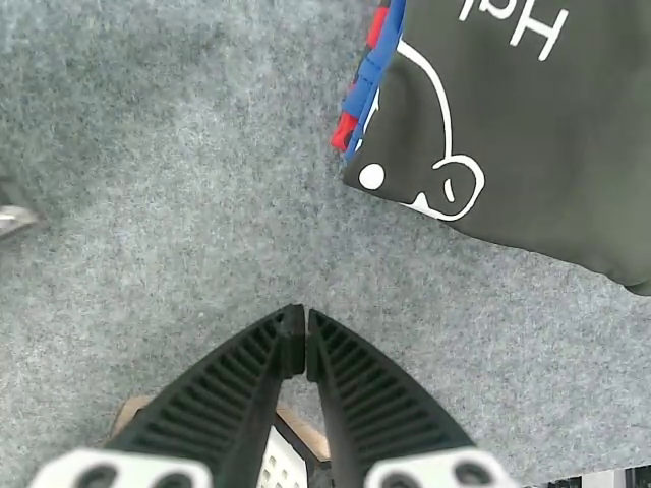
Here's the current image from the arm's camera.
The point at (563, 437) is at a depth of 11.1 inches.
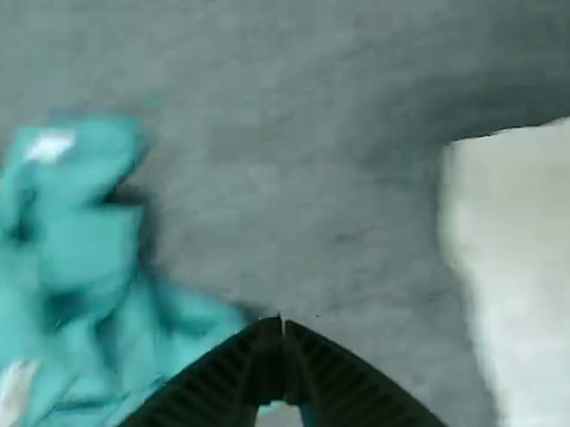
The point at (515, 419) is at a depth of 8.6 inches.
